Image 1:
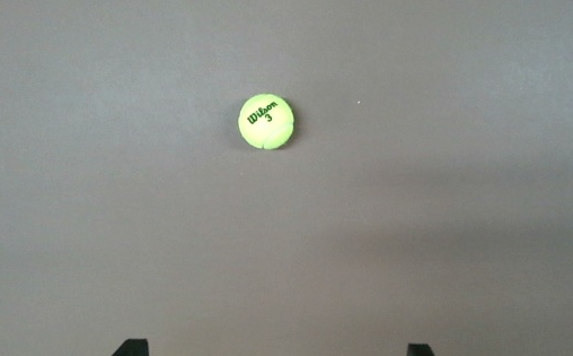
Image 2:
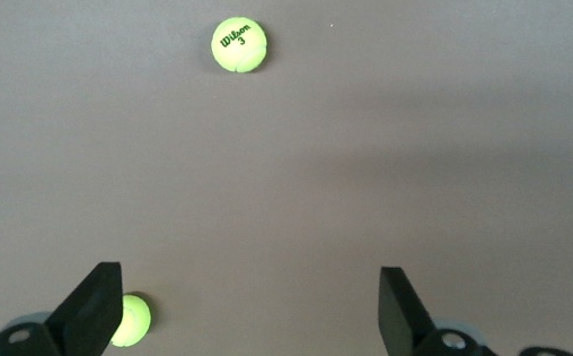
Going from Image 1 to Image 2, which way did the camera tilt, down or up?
Down
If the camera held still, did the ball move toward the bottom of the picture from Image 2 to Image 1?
Yes
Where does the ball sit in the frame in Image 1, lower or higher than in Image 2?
Lower
